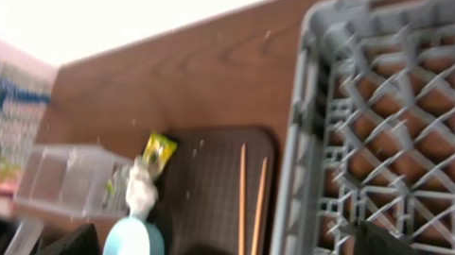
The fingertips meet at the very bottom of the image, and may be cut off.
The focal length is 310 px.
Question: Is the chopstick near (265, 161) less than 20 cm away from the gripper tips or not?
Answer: No

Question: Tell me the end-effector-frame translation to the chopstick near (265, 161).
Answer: 5.1 cm to the right, 15.2 cm down, 32.8 cm forward

